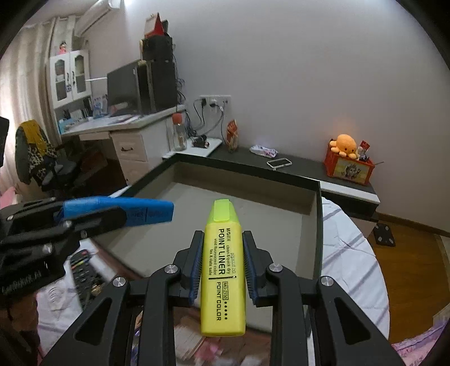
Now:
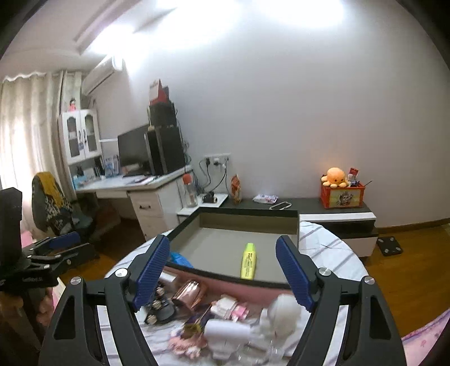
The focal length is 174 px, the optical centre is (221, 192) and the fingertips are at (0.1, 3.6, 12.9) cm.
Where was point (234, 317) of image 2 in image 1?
[197, 359]
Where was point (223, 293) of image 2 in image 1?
[184, 316]
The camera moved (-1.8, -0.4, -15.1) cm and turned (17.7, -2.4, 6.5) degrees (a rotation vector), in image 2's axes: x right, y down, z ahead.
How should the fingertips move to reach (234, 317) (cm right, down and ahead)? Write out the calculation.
In image 1: (197, 359)
Lens distortion: too large to triangulate
Depth ≈ 20.2 cm
Right of the camera ≈ 1.8 cm
Down from the camera ≈ 17.8 cm
From the fingertips = (right, down, depth) - fingertips = (1.8, 17.8, 20.2) - (0.1, 3.6, 12.9) = (1.7, 14.2, 7.3) cm
Is that point where the fingertips would close? no
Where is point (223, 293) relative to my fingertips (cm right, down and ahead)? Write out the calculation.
In image 1: (184, 316)
Lens distortion: large, but it mostly cancels out here
Without the rotation = (184, 316) rotated by (-17.7, 2.4, -6.5) degrees = (203, 428)
Shift in y = 428 - 293 = 135 px
Pixels from centre = 428 - 192 = 236 px
Depth = (focal length · move down - pixels from centre · move ahead) / shift = (174 · (-0.4) - 236 · (-15.1)) / 135 = (-69.6 - (-3563.6)) / 135 = 3494 / 135 = 25.9 cm
Right of the camera ≈ 0.3 cm
Down from the camera ≈ 17.1 cm
From the fingertips = (right, down, depth) - fingertips = (0.3, 17.1, 25.9) - (0.1, 3.6, 12.9) = (0.2, 13.5, 13.0) cm
Is that point where the fingertips would close? no
